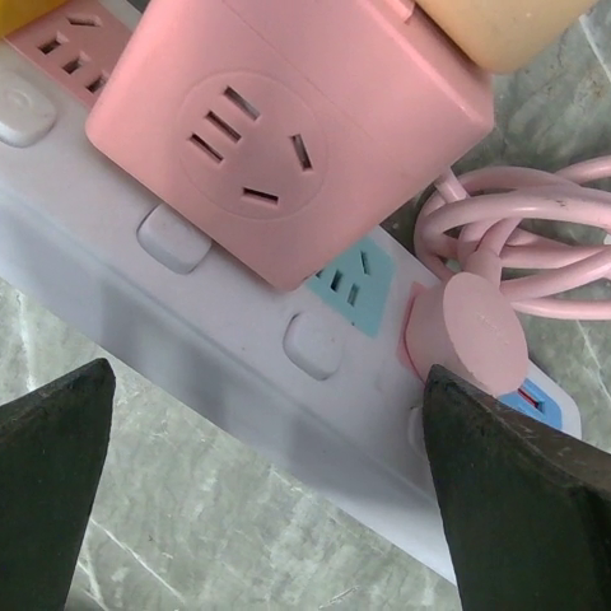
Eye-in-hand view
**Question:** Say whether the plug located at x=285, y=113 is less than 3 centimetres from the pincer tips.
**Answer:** no

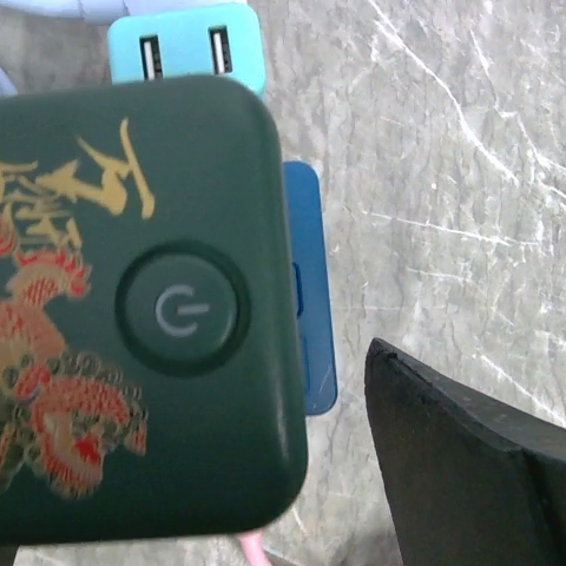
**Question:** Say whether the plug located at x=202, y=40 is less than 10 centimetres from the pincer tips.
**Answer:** yes

